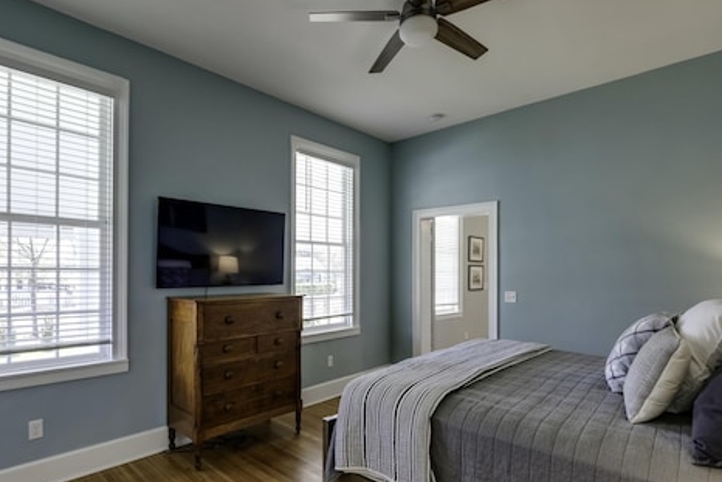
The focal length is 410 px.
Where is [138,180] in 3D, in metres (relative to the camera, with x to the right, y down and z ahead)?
(-1.62, -0.43, 2.98)

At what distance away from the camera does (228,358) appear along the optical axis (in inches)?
114

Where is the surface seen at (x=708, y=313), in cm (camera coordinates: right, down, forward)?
(149, 32, 184)

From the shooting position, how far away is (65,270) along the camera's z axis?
2596mm

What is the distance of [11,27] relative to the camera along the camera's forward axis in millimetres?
2481

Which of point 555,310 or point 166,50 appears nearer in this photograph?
point 166,50

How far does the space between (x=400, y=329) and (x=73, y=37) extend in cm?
417

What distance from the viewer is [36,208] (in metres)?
2.50

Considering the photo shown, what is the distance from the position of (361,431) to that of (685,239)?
3.07 meters

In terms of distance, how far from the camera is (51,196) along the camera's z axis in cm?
257

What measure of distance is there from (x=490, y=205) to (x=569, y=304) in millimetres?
1248

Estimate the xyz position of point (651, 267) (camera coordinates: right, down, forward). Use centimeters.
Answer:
(239, 24, 354)

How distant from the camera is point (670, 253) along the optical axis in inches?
137

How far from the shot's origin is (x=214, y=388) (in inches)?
110

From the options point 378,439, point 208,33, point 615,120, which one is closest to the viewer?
point 378,439

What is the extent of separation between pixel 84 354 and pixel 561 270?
4011 mm

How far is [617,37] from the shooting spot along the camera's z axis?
3128mm

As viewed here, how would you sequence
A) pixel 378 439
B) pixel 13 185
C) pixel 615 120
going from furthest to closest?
1. pixel 615 120
2. pixel 13 185
3. pixel 378 439

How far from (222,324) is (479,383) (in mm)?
1769

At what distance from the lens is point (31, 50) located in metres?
2.54

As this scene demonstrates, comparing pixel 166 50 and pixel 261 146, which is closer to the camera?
pixel 166 50

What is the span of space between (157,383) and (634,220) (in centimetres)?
409

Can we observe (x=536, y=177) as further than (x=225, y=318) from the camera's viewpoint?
Yes
